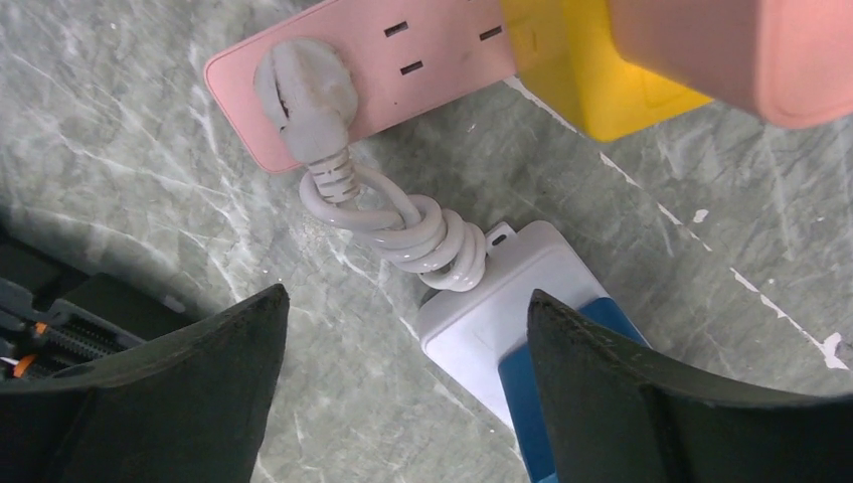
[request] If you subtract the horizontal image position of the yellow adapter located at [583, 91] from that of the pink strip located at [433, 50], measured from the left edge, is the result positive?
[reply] No
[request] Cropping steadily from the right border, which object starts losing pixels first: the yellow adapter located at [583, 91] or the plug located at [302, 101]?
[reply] The yellow adapter
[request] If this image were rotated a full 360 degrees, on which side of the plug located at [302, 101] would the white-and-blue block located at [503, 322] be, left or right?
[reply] Right
